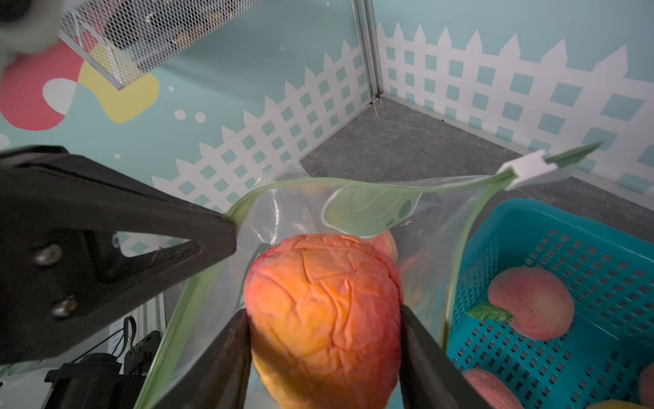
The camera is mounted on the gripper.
In a horizontally flipped copy of this image, which side of the peach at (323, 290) would the green leaf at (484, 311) be on, right or left?
=> left
If the green leaf were moved farther out on its current side of the gripper, which way would it go in the image, right or left?
=> right
If the camera wanted to lean toward the basket at (573, 371), which way would it lean, left or right?
=> right
If a depth map placed the peach at the distance where the green leaf really is, would the mapped distance for the peach be too high or too low?
=> too high
If the green leaf and the peach were towed in a line straight toward the camera, would the green leaf be in front?
=> no
